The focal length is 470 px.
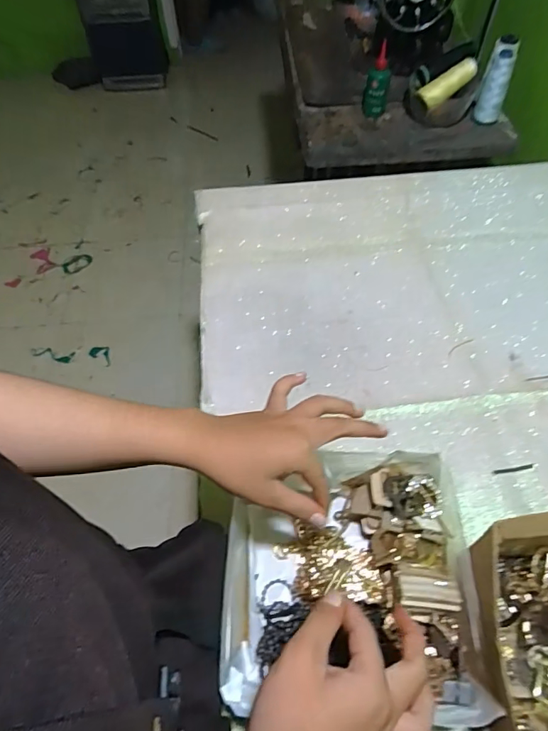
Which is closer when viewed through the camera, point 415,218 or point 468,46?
point 415,218

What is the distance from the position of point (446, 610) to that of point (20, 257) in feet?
6.25

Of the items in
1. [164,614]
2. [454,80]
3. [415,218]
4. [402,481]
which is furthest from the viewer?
[454,80]

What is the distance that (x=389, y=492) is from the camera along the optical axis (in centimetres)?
42.2

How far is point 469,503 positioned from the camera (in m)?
0.46

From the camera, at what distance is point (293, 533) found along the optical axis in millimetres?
454

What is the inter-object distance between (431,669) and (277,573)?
14.6cm

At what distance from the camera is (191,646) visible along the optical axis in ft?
1.08

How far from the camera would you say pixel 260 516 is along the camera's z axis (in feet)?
1.53

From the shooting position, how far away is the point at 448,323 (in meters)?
0.60

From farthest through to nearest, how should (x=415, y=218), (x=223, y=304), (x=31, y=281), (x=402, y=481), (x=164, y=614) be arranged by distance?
(x=31, y=281), (x=415, y=218), (x=223, y=304), (x=402, y=481), (x=164, y=614)

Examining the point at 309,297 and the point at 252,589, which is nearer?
the point at 252,589

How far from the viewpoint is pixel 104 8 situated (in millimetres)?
2123

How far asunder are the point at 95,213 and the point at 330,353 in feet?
5.48

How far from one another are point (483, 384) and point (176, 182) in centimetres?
183.9

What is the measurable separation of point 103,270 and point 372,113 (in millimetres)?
1206

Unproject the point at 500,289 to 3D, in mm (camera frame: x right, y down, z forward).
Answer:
(301, -100, 623)

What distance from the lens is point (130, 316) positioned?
1.68m

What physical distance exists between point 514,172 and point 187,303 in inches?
46.15

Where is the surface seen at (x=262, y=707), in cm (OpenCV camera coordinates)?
(-0.6, 18.2, 25.1)

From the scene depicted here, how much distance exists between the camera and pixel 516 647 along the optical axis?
382 millimetres

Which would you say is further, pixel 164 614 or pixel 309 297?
pixel 309 297

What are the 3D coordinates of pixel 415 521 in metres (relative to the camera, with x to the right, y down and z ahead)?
(0.122, 0.135, 0.404)
